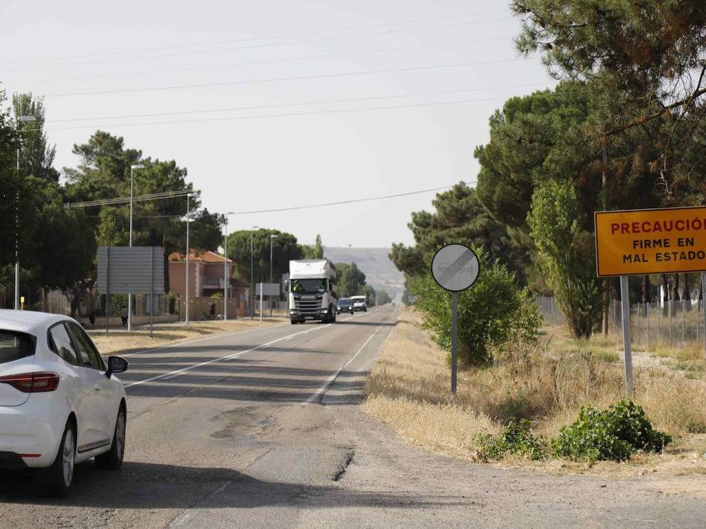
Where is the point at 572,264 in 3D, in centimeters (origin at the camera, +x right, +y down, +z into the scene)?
(890, -1, 3977)

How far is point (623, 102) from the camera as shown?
54.7 ft

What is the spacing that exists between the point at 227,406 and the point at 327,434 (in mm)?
3979

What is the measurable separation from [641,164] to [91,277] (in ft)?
188

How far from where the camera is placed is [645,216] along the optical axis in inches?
633

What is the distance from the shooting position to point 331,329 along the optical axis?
57.2 metres

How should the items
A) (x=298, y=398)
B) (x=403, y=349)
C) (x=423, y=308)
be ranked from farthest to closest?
(x=403, y=349), (x=423, y=308), (x=298, y=398)

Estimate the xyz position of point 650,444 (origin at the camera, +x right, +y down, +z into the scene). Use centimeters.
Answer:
(352, 212, 1158)

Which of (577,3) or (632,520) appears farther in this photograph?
(577,3)

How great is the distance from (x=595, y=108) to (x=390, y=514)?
11.4 metres

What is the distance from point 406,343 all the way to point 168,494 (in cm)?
3044

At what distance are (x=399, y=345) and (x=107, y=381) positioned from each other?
2726cm

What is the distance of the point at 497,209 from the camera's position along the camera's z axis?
160 feet

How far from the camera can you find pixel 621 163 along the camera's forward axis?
17055 millimetres

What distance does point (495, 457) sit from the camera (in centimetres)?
1129

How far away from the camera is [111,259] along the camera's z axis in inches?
1824

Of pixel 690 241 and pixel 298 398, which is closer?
pixel 690 241

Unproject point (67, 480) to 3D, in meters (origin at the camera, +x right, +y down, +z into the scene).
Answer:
(-2.41, 1.82, 8.24)

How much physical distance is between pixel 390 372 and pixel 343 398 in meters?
4.84

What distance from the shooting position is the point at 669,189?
1718 cm

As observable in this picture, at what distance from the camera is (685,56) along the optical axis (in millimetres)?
15259

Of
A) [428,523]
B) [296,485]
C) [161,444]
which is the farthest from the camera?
[161,444]
